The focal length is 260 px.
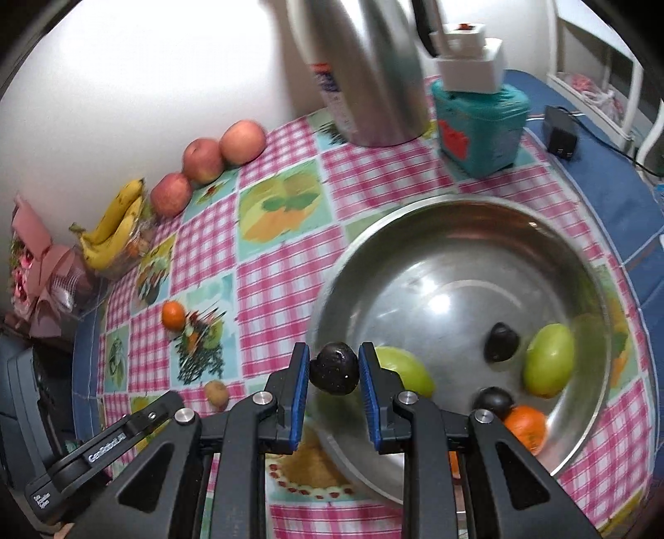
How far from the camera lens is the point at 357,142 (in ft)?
0.912

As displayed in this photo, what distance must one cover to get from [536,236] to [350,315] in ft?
0.542

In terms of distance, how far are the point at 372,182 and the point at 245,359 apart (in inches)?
8.66

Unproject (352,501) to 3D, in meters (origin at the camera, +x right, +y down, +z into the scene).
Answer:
(0.017, 0.172, 0.147)

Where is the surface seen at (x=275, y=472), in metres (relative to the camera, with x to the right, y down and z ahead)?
(-0.048, 0.164, 0.175)

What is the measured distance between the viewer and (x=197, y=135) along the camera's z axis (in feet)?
1.117

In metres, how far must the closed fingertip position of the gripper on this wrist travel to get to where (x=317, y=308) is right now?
0.059

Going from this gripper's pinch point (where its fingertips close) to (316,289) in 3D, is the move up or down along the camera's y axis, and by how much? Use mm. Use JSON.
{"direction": "up", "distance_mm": 33}

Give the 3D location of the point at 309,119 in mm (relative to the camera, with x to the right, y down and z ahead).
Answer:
(-35, -266, 346)

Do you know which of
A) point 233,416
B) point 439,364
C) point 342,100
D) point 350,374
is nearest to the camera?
point 233,416

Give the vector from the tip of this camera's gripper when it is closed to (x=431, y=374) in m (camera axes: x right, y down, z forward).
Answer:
(0.073, 0.029, 0.040)

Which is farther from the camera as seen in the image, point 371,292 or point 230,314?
point 230,314

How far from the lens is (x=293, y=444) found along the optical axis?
6.3 cm

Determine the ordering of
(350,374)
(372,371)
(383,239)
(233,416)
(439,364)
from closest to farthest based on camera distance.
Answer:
(233,416) → (372,371) → (350,374) → (439,364) → (383,239)

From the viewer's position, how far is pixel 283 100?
0.328 meters

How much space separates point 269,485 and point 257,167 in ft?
1.286

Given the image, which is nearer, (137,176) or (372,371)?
(372,371)

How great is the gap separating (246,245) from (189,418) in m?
0.240

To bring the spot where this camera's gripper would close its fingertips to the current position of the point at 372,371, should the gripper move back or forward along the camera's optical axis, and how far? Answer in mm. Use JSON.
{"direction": "back", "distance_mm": 38}

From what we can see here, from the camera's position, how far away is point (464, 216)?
0.178m

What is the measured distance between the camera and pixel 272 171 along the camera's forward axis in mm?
314

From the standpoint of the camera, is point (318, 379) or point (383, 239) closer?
point (318, 379)

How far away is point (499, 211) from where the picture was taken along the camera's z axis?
0.532 feet

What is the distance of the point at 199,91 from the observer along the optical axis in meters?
0.273

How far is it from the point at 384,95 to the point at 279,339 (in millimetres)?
268

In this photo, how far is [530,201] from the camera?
0.599 ft

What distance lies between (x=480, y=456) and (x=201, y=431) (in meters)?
0.080
